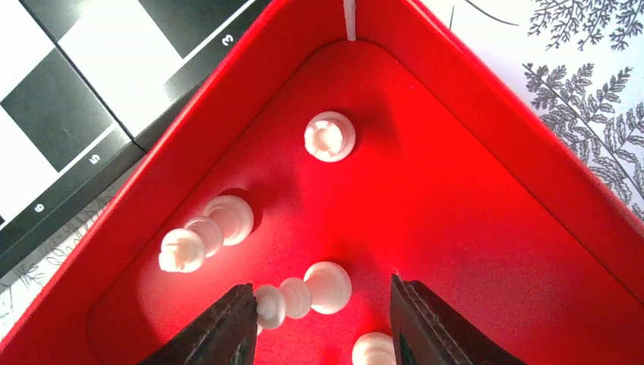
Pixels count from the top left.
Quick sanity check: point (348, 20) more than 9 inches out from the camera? no
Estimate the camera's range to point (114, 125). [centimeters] Close to 11.4 centimeters.
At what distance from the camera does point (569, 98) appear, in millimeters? Around 112 millimeters.
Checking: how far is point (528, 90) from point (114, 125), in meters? Just about 0.146 meters.
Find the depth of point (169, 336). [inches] Close to 5.6 inches.
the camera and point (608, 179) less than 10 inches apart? yes
